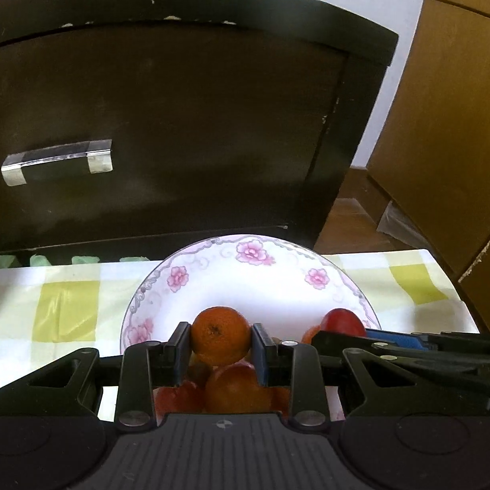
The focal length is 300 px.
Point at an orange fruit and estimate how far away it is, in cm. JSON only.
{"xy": [221, 333], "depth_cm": 14.1}
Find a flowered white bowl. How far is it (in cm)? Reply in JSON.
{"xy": [274, 281], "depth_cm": 24.8}
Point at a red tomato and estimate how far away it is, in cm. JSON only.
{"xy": [338, 320], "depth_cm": 17.0}
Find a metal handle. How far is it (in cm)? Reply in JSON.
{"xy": [79, 158], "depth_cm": 19.2}
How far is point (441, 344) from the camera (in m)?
0.137
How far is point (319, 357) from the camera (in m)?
0.096
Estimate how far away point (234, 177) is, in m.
0.266
